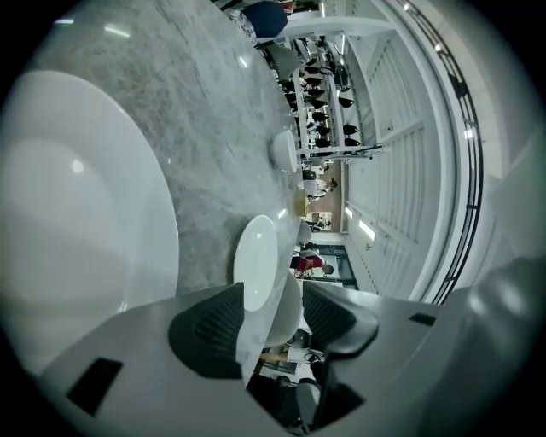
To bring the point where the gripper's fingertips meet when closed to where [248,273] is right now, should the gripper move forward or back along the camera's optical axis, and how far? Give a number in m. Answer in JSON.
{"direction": "forward", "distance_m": 0.067}

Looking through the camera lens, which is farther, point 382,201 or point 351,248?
point 351,248

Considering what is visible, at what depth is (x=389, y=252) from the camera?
227.3cm

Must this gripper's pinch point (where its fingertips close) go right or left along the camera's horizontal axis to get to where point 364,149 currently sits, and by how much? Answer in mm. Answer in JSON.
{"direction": "right", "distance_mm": 946}

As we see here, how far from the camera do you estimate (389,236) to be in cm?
231.3

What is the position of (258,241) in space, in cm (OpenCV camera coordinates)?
(-2.2, 3.3, 20.8)

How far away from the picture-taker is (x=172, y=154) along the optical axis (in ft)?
0.252

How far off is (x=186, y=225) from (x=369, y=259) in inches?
175.98

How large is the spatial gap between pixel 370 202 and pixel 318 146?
2762mm

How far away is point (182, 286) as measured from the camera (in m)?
0.083

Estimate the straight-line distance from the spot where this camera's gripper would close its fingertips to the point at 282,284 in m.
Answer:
0.301

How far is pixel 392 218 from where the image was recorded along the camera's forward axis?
7.191 ft

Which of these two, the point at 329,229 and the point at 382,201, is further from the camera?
the point at 329,229

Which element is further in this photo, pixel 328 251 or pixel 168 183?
pixel 328 251

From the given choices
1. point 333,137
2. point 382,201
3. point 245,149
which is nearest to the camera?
point 245,149

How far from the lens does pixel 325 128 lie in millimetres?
1582

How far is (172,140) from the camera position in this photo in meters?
0.075

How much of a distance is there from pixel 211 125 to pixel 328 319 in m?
0.191

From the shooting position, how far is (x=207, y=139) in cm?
10.8

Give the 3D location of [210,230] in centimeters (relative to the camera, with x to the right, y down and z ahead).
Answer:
(-6.0, 1.0, 11.7)

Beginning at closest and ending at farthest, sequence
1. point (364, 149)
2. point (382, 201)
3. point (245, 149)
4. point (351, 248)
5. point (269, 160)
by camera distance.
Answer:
point (245, 149) → point (269, 160) → point (364, 149) → point (382, 201) → point (351, 248)

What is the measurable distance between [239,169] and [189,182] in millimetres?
82

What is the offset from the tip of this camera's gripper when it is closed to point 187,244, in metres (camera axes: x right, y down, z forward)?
(-0.076, -0.034, -0.018)

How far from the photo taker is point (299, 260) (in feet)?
8.693

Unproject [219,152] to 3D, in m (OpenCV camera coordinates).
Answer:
(-0.058, -0.075, 0.126)

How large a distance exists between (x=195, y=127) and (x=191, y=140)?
0.050 feet

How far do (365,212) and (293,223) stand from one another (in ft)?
13.229
